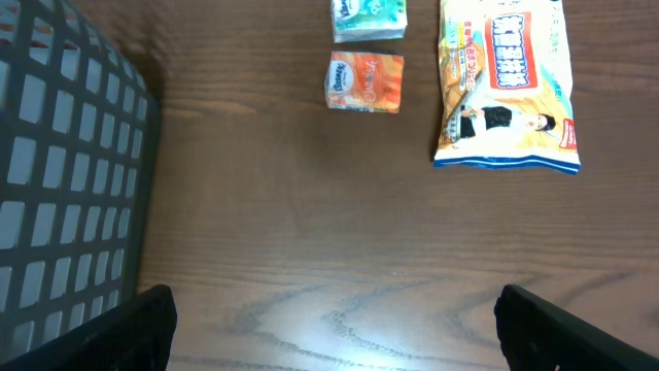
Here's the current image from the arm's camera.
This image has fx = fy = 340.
For my lab report, what is the width of the small orange packet seen at column 365, row 73? Tell me briefly.
=> Around 7.3 cm, I'd say.
Estimate depth: the small teal-green packet seen at column 367, row 20. Tell me briefly.
=> Estimated at 33.3 cm.
the depth at the red label seen at column 513, row 76? Answer in a sentence.
=> It's roughly 31.0 cm from the lens.
